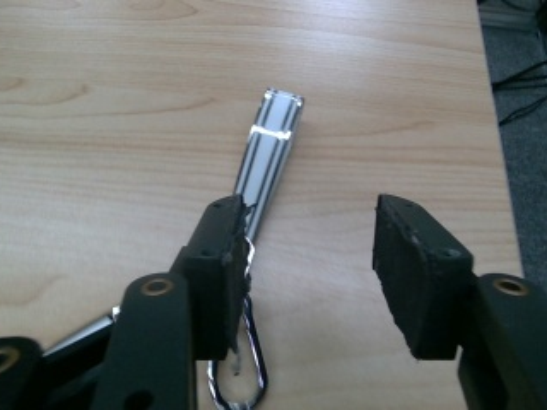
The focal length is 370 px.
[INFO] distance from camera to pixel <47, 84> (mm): 193
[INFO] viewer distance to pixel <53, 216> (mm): 165
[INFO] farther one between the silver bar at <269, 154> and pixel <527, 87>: pixel <527, 87>
